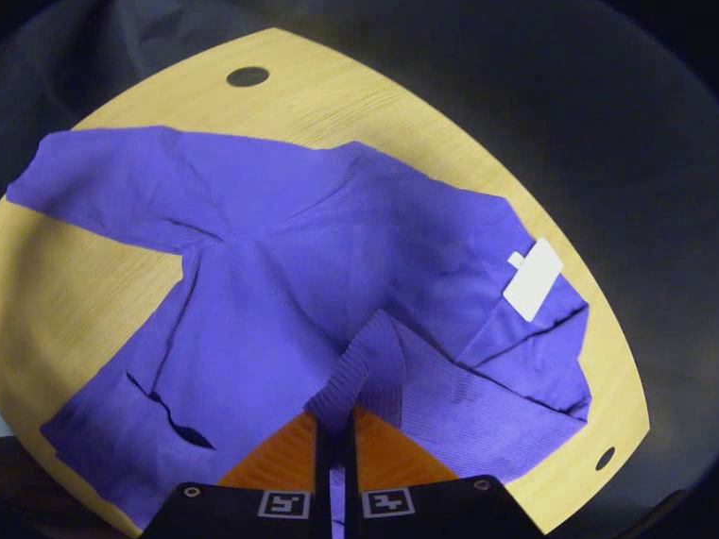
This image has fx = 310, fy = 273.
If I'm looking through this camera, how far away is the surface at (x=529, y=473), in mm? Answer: 239 mm.
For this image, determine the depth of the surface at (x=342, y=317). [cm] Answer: 25.6 cm.
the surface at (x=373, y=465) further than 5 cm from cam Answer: Yes.
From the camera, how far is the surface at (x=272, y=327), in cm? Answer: 24.0 cm.
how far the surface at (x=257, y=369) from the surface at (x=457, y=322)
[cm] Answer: 18.4 cm.
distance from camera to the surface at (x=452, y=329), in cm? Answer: 26.5 cm.
